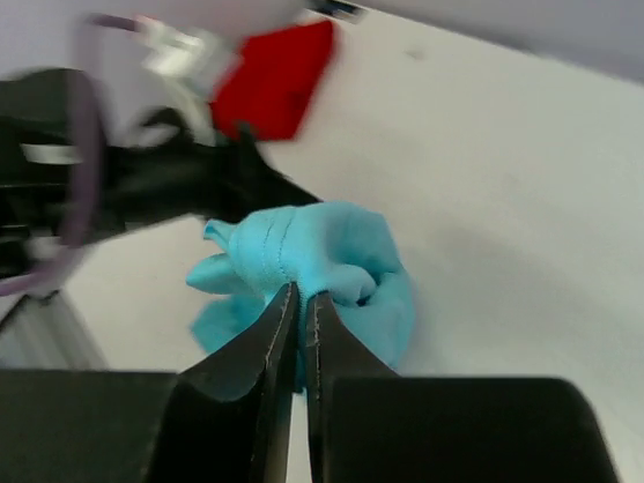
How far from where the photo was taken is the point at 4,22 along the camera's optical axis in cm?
58.6

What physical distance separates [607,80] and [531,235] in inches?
8.61

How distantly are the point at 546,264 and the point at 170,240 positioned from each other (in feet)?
1.811

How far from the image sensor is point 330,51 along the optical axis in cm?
74.0

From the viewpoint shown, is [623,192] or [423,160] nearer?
[623,192]

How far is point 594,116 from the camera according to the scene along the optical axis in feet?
1.768

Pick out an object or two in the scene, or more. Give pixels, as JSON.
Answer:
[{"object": "teal t-shirt", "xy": [312, 245]}]

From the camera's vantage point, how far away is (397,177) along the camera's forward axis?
2.021 ft

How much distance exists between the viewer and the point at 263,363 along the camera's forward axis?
0.085 metres

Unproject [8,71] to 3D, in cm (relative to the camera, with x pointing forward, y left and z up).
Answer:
(61.4, 42.7, 23.2)

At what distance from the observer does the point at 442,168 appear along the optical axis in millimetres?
594

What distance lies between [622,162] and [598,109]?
3.20 inches

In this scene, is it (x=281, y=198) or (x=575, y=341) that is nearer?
(x=281, y=198)

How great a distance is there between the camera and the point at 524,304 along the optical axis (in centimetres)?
47.6

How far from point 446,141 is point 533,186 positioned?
0.133 m

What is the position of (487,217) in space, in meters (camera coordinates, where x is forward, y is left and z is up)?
(0.537, -0.197, 0.028)

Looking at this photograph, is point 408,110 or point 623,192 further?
point 408,110

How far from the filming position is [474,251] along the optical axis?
0.525m
